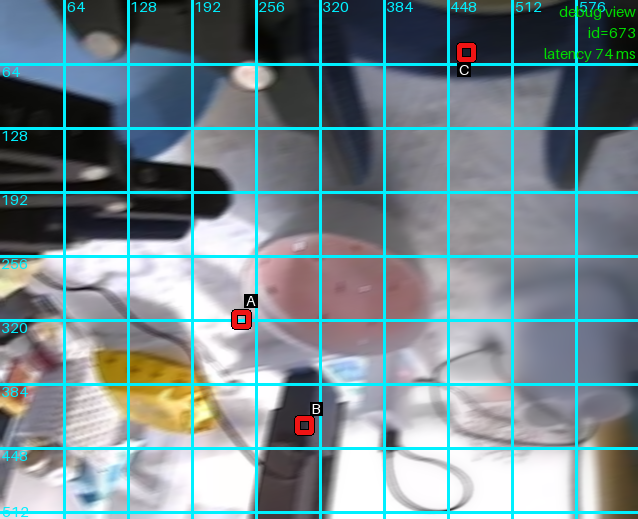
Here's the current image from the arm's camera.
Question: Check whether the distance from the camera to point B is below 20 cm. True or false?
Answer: False

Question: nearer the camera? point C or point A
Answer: Point C, it seems.

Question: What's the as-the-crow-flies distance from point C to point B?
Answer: Roughly 33.0 cm in a straight line.

